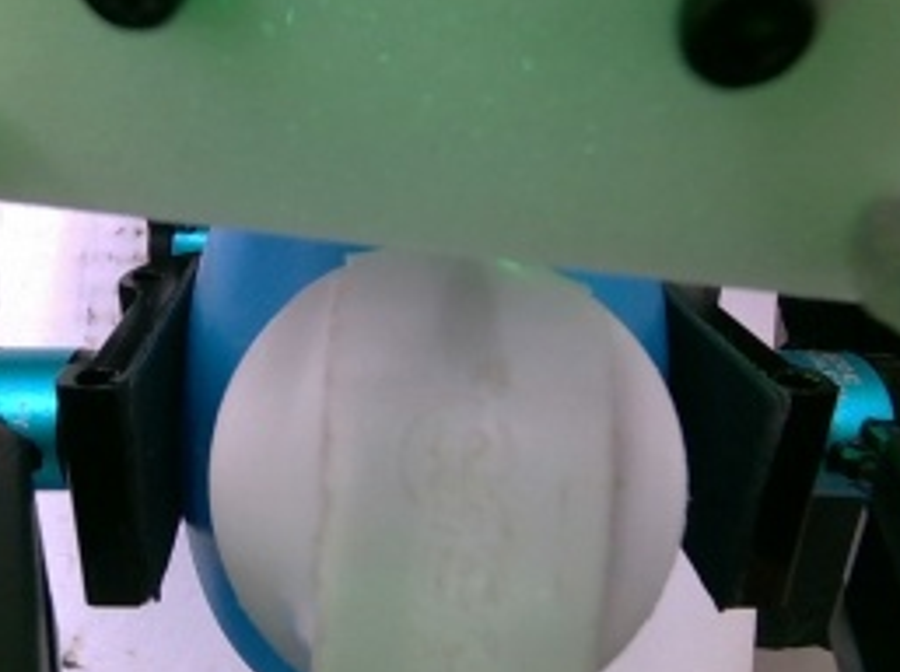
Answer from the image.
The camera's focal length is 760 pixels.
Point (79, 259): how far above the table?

0.00 m.

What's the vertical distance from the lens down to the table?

0.29 m.

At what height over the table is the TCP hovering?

0.18 m.

